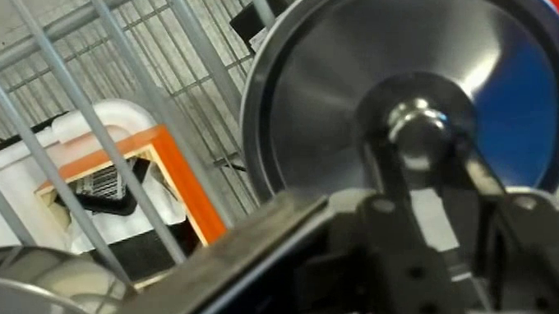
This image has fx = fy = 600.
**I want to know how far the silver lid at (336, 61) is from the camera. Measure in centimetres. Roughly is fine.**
It's about 18 centimetres away.

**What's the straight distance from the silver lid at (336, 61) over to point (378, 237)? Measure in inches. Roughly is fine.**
Roughly 3 inches in a straight line.

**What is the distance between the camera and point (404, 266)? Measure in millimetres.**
101 millimetres, roughly.

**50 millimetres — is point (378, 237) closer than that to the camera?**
No.

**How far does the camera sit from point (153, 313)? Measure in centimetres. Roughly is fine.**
10 centimetres.

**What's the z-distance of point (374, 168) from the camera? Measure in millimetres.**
Depth: 158 millimetres.

